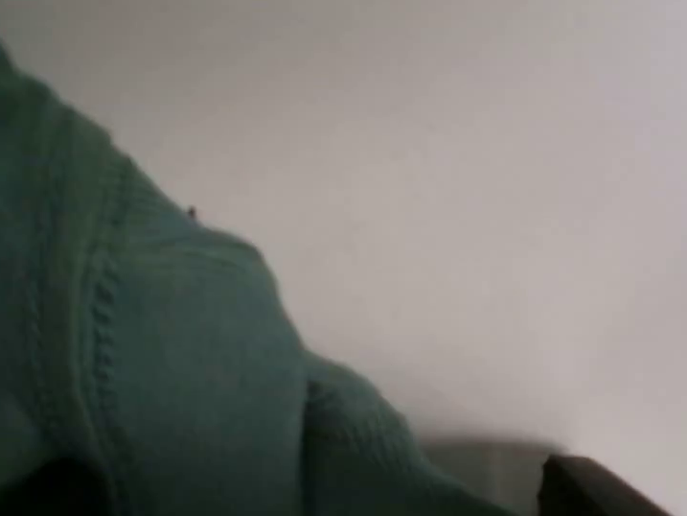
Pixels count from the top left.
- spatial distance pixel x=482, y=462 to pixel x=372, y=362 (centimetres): 2
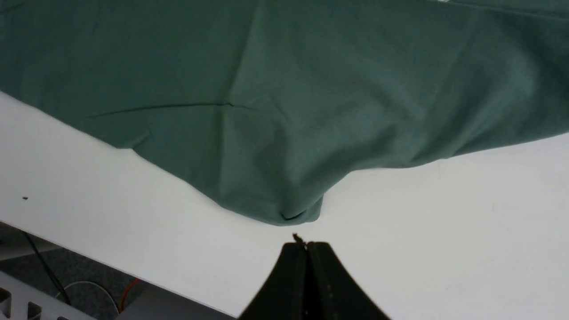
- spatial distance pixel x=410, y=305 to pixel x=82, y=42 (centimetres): 34
